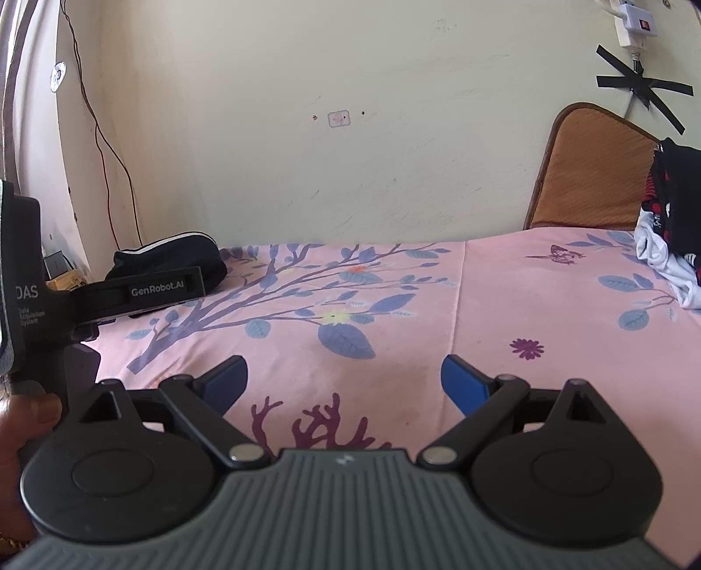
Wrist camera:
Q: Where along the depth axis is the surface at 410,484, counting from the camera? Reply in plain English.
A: Along the camera's viewing axis, the surface at 410,484 is 49 millimeters out.
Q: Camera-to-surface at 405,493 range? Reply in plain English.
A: From the lens, the surface at 405,493 is about 47 millimeters away.
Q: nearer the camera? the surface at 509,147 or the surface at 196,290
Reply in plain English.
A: Of the surface at 509,147 and the surface at 196,290, the shallower in depth is the surface at 196,290.
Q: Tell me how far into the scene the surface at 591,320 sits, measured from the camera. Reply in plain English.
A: Looking through the camera, the surface at 591,320 is about 212 millimeters away.
